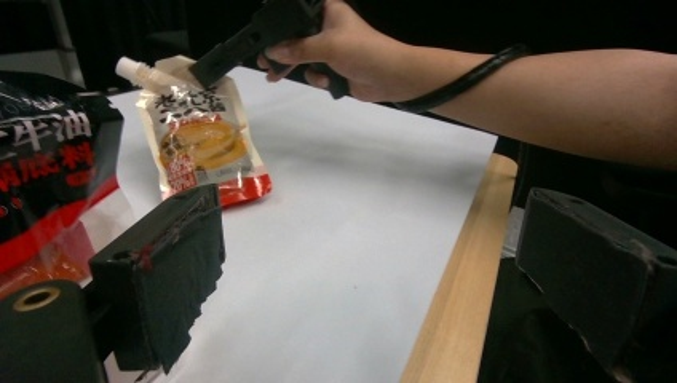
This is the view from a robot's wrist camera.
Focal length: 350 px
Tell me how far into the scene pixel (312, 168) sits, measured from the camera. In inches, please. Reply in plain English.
The camera is separated from pixel (312, 168) by 15.1 inches.
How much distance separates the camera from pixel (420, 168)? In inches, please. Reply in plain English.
Looking through the camera, pixel (420, 168) is about 16.3 inches away.
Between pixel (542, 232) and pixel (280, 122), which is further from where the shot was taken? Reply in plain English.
Of the two, pixel (280, 122) and pixel (542, 232), the farther is pixel (280, 122).
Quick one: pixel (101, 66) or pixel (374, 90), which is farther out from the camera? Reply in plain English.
Ranking pixel (374, 90) and pixel (101, 66) by depth, the farther comes out as pixel (101, 66).
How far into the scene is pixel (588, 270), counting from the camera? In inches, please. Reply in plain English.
The depth of pixel (588, 270) is 2.9 inches.
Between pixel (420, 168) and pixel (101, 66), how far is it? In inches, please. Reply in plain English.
The distance from pixel (101, 66) to pixel (420, 168) is 94.8 inches.
